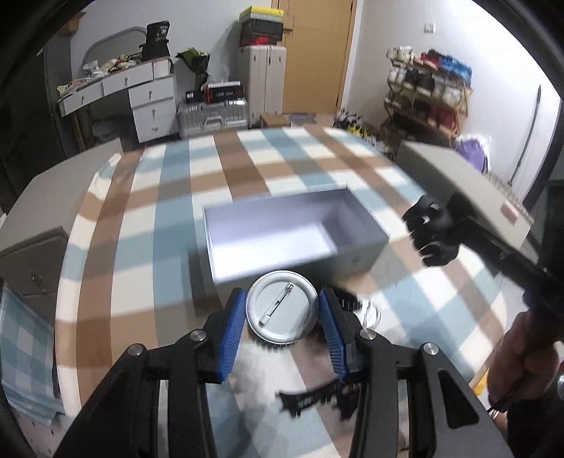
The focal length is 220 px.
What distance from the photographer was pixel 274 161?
42.2 centimetres

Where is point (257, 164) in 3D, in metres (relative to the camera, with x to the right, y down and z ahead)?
(-0.049, -0.150, 0.408)

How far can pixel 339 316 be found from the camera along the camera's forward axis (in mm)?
90

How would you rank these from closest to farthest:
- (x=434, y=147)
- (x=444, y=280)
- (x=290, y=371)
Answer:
(x=290, y=371), (x=444, y=280), (x=434, y=147)

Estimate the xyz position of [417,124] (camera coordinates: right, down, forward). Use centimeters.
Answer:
(102.3, -87.6, 122.6)

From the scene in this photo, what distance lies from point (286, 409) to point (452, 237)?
0.615 ft

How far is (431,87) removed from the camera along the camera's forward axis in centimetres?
89.6

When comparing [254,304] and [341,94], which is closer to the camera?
[254,304]

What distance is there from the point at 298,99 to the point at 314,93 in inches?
8.33

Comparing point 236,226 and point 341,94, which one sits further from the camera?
point 341,94

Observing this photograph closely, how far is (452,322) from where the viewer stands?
0.21 m

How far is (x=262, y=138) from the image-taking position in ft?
1.64

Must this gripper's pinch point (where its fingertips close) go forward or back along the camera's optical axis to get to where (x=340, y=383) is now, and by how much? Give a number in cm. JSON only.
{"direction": "forward", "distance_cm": 3.5}

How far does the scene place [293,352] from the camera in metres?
0.19

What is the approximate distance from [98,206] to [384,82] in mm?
2282

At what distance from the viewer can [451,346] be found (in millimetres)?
184

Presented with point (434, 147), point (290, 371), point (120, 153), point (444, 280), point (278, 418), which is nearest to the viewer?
point (278, 418)

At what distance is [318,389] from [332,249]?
172 mm

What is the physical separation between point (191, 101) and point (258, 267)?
1455mm

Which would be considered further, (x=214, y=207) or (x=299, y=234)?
(x=299, y=234)

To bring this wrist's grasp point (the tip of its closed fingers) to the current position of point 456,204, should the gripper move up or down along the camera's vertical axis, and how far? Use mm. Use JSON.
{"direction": "up", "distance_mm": 58}

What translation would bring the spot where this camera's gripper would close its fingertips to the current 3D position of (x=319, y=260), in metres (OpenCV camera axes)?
(0.033, -0.017, 0.059)

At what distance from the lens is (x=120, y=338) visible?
16.9 cm

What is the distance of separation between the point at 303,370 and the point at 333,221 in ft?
0.67

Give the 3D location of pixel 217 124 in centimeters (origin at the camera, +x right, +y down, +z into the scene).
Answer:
(-42.4, -76.1, 123.2)

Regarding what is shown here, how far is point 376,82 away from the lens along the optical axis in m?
1.56

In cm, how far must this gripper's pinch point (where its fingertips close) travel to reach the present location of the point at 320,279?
9.8
